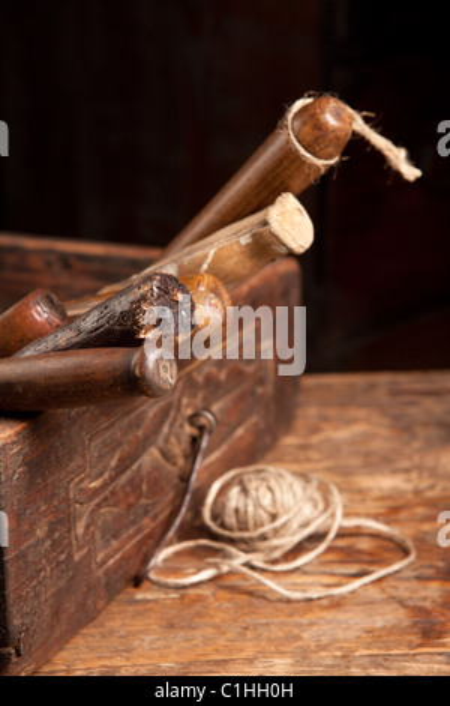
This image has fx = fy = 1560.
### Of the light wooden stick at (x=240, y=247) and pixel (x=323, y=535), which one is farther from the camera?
pixel (x=323, y=535)

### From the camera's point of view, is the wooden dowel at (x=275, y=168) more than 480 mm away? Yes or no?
Yes.

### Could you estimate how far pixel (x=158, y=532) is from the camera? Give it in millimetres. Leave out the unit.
1127

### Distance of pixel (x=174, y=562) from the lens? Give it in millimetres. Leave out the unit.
1126

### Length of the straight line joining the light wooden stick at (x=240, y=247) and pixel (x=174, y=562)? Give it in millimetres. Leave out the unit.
256

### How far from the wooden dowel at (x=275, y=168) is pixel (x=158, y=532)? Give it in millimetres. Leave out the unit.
282

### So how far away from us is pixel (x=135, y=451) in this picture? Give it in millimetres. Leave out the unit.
1089

